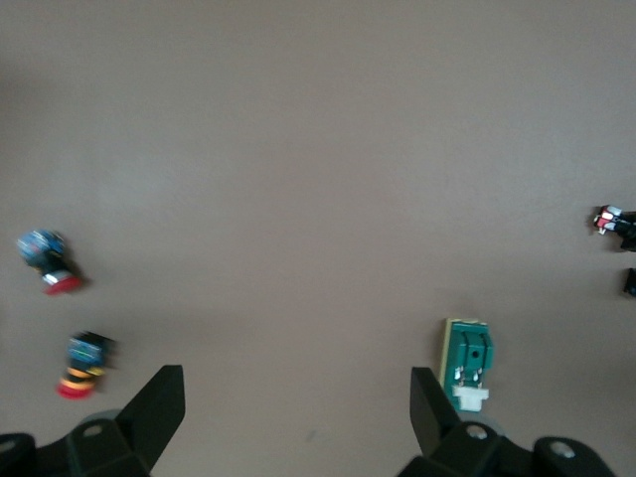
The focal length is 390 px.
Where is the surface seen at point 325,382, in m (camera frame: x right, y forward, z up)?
(0.006, 0.498, -0.180)

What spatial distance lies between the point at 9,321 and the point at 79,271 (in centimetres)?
11.2

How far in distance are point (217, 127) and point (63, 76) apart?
0.658 feet

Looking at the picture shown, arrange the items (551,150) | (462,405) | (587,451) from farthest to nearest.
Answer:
(551,150) → (462,405) → (587,451)

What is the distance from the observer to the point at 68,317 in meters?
0.491

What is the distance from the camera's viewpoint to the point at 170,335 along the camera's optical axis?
0.493m

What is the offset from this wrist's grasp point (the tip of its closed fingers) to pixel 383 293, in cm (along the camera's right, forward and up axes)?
(8.9, 32.8, -0.3)

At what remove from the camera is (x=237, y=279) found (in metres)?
0.489

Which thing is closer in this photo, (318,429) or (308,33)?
(308,33)

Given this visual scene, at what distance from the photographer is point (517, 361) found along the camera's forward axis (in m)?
0.498

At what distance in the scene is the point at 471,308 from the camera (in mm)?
494

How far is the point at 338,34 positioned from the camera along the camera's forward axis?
47.2 centimetres

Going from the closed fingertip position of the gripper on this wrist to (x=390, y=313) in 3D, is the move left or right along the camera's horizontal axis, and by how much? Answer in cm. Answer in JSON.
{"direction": "right", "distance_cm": 9.9}

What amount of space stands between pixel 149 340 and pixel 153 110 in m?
0.290

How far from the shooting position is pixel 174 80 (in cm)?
47.4

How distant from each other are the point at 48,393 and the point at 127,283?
0.180 m

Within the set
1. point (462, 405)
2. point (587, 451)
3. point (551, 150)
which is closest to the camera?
point (587, 451)

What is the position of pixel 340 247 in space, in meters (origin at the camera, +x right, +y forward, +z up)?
(0.024, 0.488, -0.006)

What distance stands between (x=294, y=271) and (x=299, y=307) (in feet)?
0.152

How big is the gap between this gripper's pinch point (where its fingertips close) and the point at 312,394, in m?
0.360

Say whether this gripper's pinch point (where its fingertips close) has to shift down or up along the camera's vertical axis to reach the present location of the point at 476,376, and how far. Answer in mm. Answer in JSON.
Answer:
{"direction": "down", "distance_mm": 96}

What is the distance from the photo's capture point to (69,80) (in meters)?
0.473

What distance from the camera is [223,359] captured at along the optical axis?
0.495 m

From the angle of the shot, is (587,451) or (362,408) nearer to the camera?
(587,451)

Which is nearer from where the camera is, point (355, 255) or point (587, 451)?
point (587, 451)

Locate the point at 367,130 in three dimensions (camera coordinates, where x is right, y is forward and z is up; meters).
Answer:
(0.057, 0.479, 0.140)

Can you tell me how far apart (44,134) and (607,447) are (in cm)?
83.1
